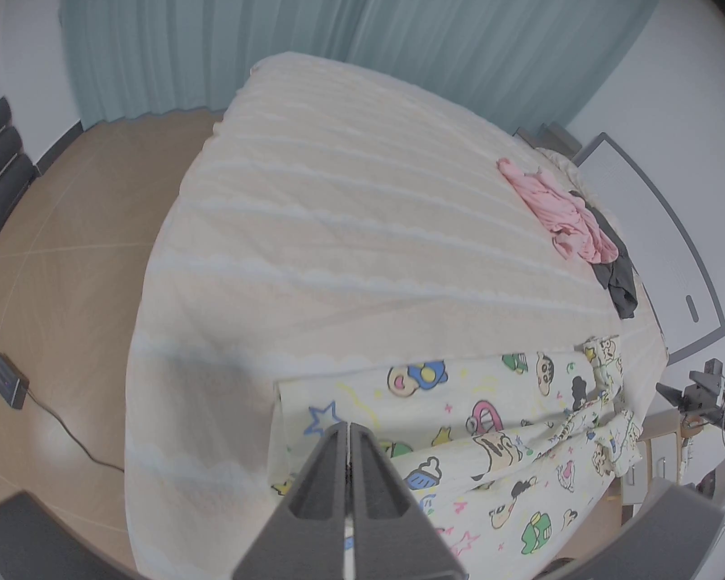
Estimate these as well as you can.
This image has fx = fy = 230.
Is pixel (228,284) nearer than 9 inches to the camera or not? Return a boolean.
True
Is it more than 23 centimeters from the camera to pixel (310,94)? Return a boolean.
True
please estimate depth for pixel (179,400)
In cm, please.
That's 11.8 centimeters.
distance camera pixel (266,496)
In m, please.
Depth: 0.106 meters.
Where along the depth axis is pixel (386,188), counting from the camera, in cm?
Roughly 30.6 centimeters.
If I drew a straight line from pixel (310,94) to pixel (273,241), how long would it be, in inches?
Somewhere around 18.0 inches.
